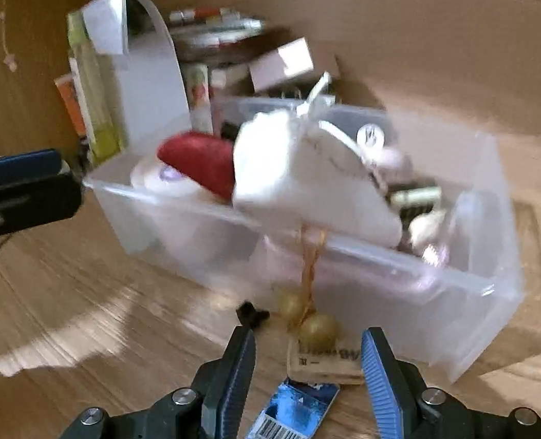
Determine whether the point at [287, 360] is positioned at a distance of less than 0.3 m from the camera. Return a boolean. True
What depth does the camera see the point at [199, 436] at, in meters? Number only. 0.063
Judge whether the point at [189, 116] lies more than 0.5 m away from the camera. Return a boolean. False
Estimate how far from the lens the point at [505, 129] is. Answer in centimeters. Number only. 26.7
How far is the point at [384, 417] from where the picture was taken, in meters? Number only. 0.072
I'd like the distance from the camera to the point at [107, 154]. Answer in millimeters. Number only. 383
